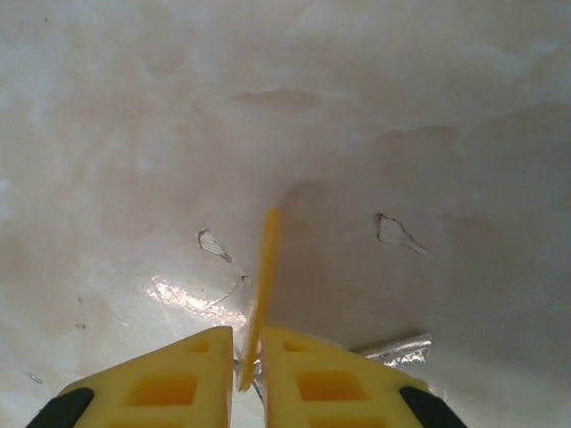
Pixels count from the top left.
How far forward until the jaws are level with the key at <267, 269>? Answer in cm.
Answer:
2.7 cm along the approach axis.
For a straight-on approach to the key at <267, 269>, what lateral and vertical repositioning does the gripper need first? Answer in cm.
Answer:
Needs 0.6 cm to the right and 0.1 cm up to point at the key at <267, 269>.
